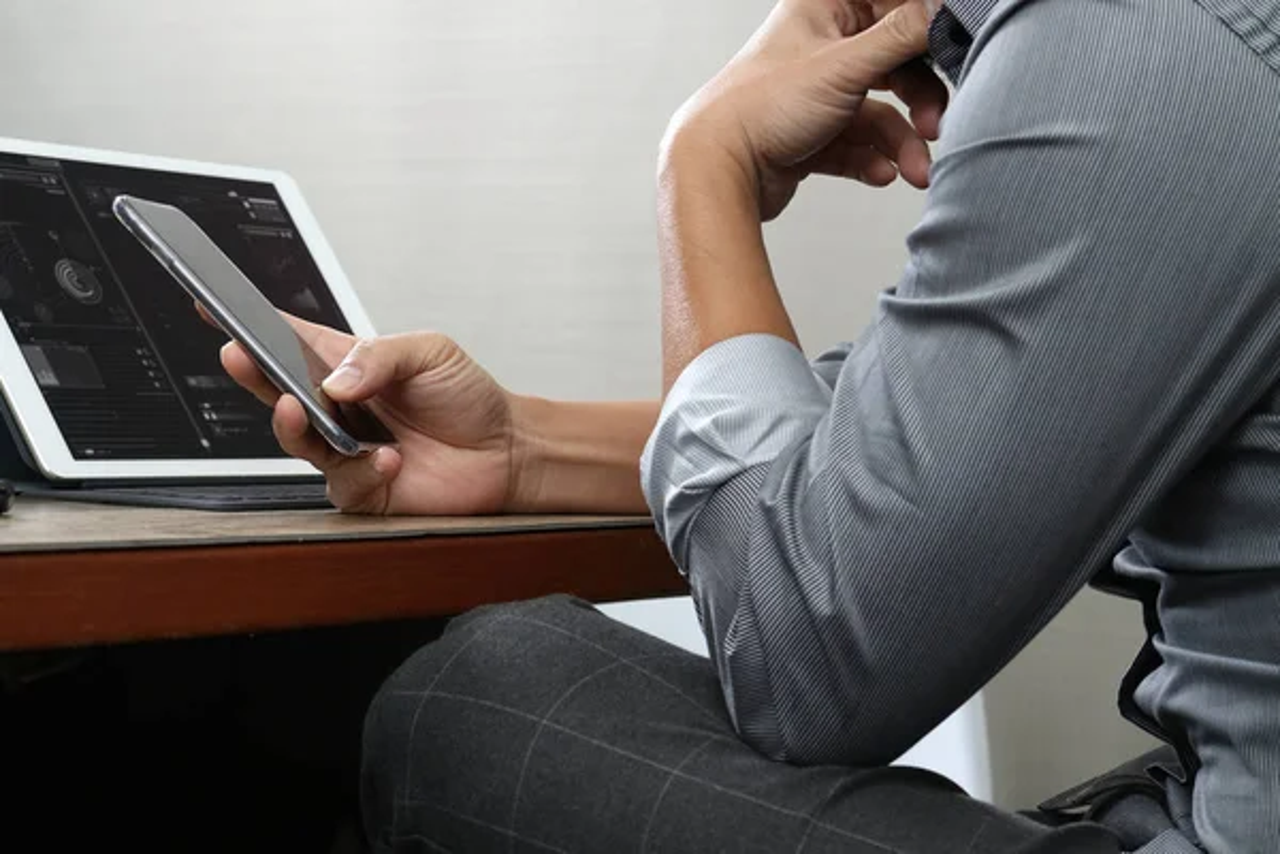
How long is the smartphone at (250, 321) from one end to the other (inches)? 5.6 in
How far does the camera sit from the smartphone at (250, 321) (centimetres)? 104.5 cm
